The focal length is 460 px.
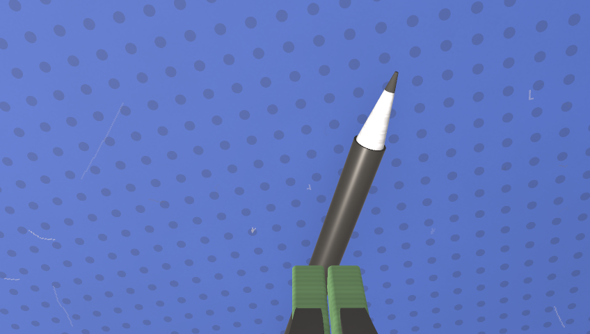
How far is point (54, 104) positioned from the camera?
5.41 inches

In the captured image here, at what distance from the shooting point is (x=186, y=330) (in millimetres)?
185

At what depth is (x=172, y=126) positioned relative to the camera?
0.463 ft

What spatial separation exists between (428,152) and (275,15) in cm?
6.3

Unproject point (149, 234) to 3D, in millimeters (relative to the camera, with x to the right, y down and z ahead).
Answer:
(-51, 24, 161)

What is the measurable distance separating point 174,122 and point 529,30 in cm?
10.5

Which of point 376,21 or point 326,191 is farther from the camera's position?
point 326,191

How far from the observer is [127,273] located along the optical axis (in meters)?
0.17

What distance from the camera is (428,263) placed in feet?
0.55

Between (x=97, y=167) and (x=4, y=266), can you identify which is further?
(x=4, y=266)

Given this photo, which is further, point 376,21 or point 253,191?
point 253,191

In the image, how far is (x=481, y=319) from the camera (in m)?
0.18

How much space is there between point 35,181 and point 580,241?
18.8 cm

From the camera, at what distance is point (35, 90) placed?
13.5 centimetres

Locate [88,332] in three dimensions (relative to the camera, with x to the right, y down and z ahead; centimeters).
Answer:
(-8.3, 6.7, 18.6)

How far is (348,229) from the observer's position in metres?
0.15

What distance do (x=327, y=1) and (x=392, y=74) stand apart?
1.11 inches
